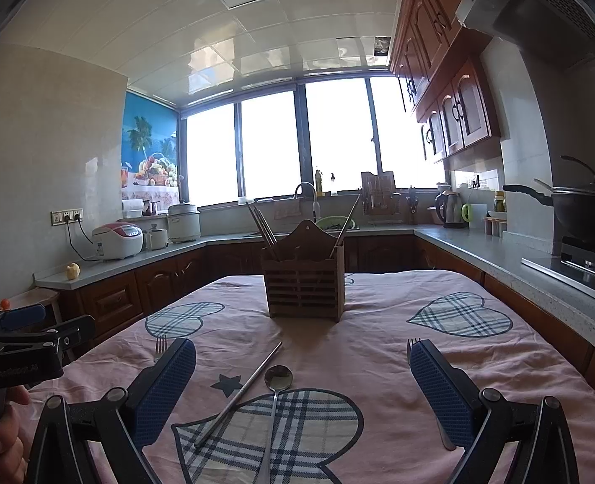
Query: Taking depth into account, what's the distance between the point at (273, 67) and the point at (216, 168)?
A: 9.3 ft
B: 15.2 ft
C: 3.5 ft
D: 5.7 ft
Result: C
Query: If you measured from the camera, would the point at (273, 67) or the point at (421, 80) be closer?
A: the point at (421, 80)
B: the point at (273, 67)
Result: A
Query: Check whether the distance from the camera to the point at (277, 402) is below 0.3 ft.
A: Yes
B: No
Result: B
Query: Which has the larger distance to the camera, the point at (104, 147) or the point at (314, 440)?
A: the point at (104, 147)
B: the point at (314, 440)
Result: A
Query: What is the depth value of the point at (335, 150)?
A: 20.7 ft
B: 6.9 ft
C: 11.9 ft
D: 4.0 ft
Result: B
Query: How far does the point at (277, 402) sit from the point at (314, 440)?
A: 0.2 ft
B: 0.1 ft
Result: A
